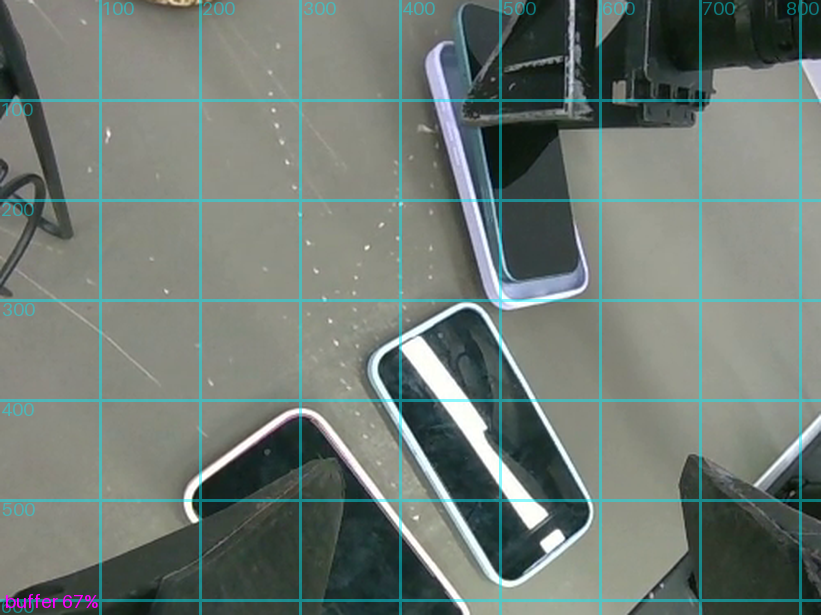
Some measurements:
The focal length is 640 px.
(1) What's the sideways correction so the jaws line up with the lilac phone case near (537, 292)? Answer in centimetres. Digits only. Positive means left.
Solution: -1.6
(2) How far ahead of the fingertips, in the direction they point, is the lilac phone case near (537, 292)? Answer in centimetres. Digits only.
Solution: 20.6
